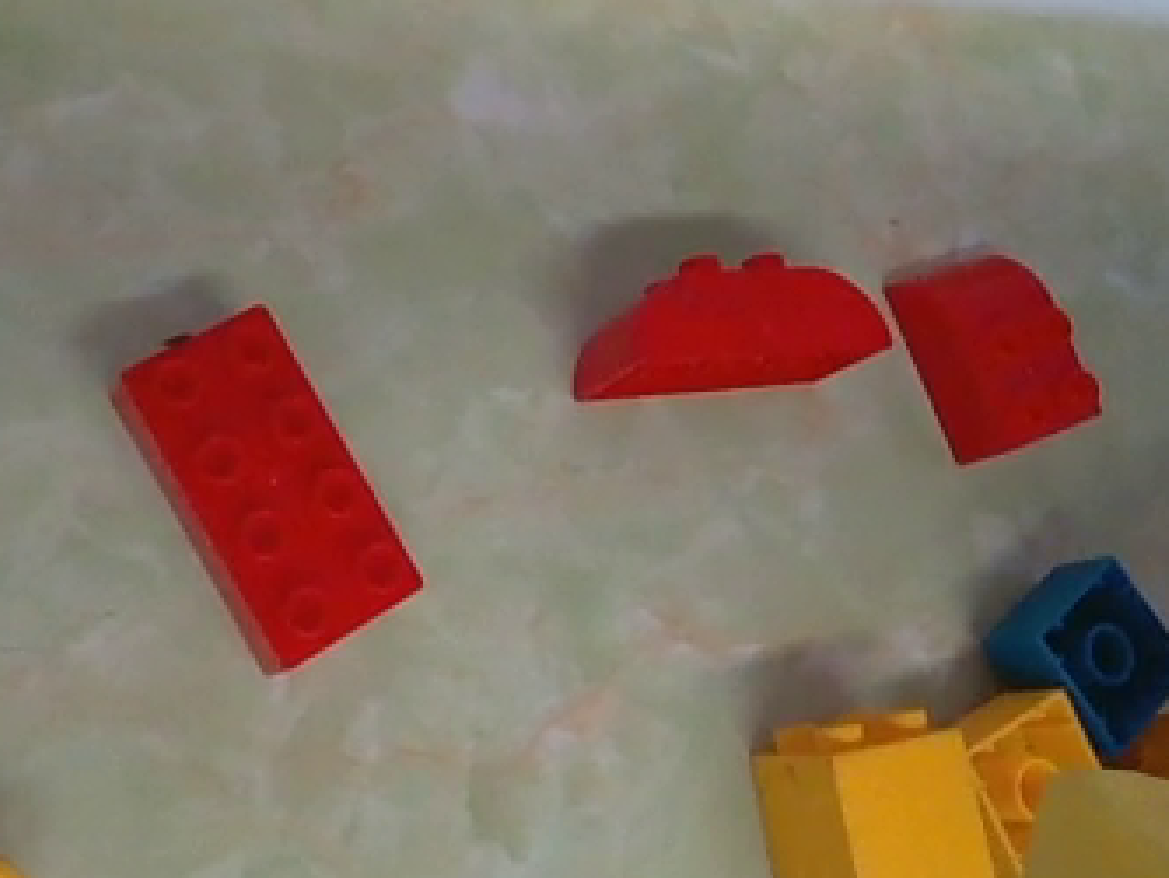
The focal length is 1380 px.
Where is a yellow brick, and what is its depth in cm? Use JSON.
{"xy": [883, 865], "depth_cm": 26.4}
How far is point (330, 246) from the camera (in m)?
0.30
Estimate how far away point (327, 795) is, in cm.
26.5
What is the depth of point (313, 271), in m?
0.29
